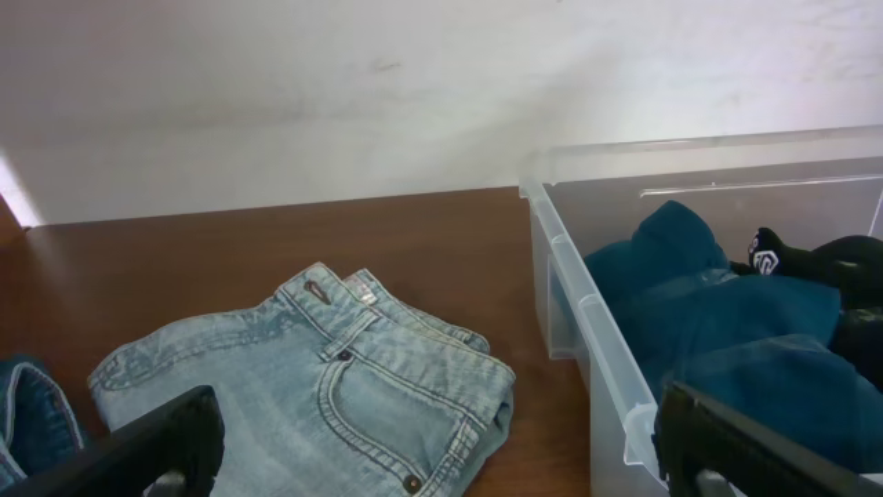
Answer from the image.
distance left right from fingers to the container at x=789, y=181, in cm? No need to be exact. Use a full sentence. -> The arm's lateral step to align the jaws with the container at x=789, y=181 is 28 centimetres to the right.
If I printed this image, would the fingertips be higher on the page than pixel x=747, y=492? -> Yes.
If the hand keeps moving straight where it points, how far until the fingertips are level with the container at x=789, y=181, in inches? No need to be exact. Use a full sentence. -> The approach depth from the fingertips to the container at x=789, y=181 is about 11 inches.
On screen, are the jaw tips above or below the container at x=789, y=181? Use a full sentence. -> In the frame, the jaw tips are below the container at x=789, y=181.
